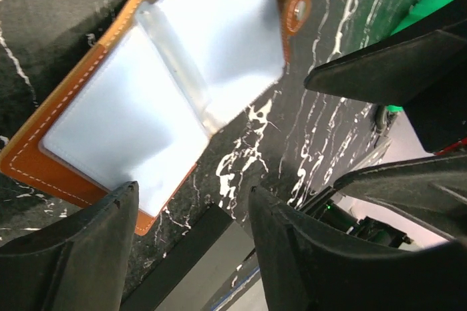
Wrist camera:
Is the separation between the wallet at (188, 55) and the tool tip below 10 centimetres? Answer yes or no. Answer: yes
